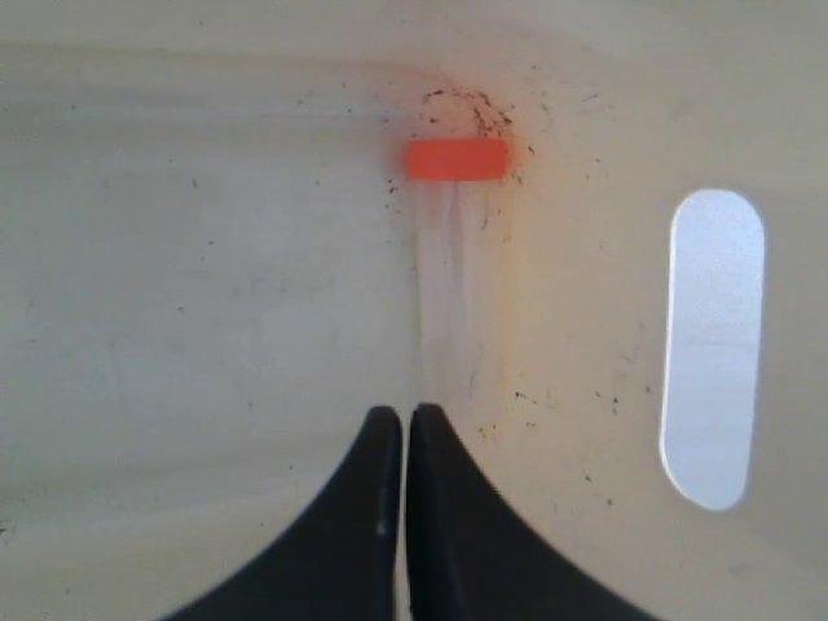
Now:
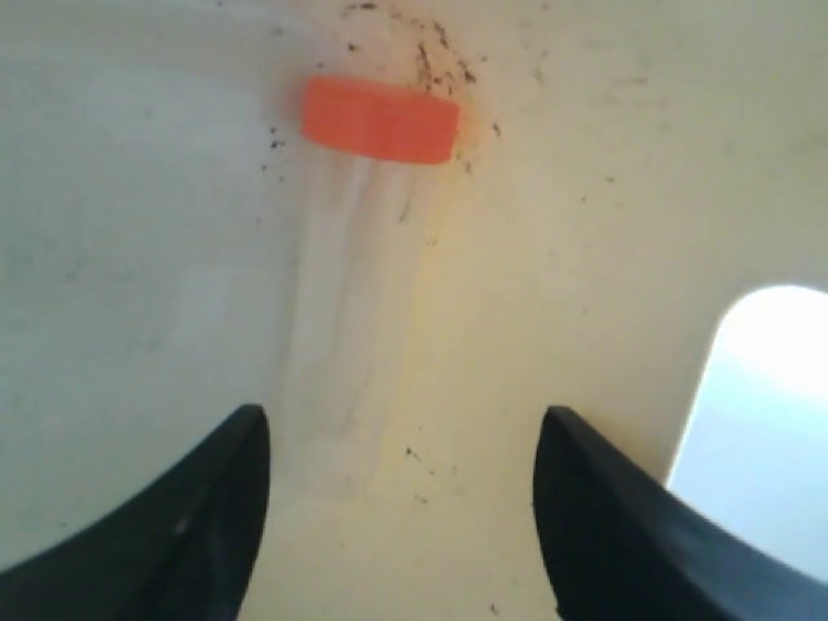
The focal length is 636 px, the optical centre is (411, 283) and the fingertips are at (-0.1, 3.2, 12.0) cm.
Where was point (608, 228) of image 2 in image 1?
[604, 191]
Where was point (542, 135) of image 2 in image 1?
[556, 144]
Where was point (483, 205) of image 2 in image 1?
[532, 201]
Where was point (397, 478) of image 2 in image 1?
[512, 415]
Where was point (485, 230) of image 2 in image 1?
[537, 218]
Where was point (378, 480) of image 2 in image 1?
[499, 422]
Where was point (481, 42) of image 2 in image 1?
[508, 97]
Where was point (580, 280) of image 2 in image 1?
[596, 230]
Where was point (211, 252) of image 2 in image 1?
[360, 266]
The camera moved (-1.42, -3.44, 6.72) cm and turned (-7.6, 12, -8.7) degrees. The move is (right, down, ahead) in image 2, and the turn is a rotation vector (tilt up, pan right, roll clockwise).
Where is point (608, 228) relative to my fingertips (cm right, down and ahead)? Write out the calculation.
Match in image 1: (604, 191)
Lens distortion: small
Without the rotation = (604, 191) rotated by (7.6, -12, 8.7) degrees = (486, 129)
Shift in x = 486 - 608 = -122 px
Pixels from centre = 486 - 411 = 75 px
Depth = (focal length · move right - pixels from centre · move ahead) / shift = (636 · (-1.42) - 75 · 6.72) / (-122) = (-903.12 - 504) / (-122) = -1407.12 / (-122) = 11.5 cm
Right of the camera = (x - centre x) · depth / focal length = (608 - 411) · 11.5 / 636 = 3.6 cm
Down from the camera = (y - centre y) · depth / focal length = (228 - 283) · 11.5 / 636 = -1.0 cm
From the fingertips = (right, down, depth) - fingertips = (3.6, -1.0, 11.5) - (-0.1, 3.2, 12.0) = (3.7, -4.2, -0.5) cm
Would closing now pinch that exact spot? no
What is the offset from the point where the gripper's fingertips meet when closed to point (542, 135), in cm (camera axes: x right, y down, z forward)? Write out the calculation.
Match in image 1: (556, 144)
Lens distortion: small
Without the rotation = (556, 144) rotated by (7.6, -12, 8.7) degrees = (449, 72)
Shift in x = 449 - 542 = -93 px
Pixels from centre = 449 - 411 = 38 px
Depth = (focal length · move right - pixels from centre · move ahead) / shift = (636 · (-1.42) - 38 · 6.72) / (-93) = (-903.12 - 255.36) / (-93) = -1158.48 / (-93) = 12.5 cm
Right of the camera = (x - centre x) · depth / focal length = (542 - 411) · 12.5 / 636 = 2.6 cm
Down from the camera = (y - centre y) · depth / focal length = (135 - 283) · 12.5 / 636 = -2.9 cm
From the fingertips = (right, down, depth) - fingertips = (2.6, -2.9, 12.5) - (-0.1, 3.2, 12.0) = (2.7, -6.1, 0.5) cm
Would closing now pinch that exact spot? no
